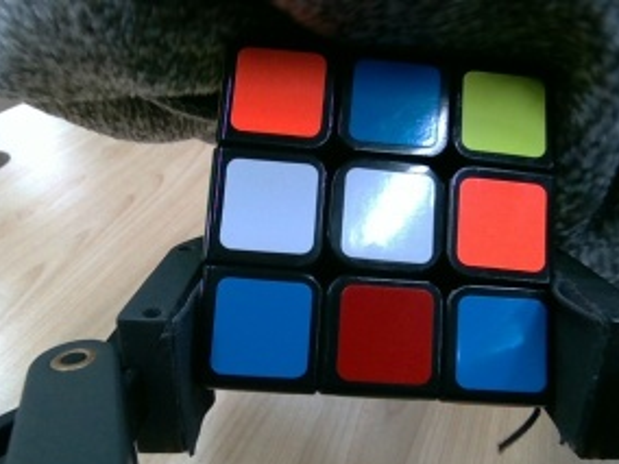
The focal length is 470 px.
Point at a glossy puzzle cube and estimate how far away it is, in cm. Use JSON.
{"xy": [375, 282], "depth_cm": 8.5}
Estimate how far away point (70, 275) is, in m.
0.275
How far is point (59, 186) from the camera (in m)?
0.358
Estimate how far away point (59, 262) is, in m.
0.285
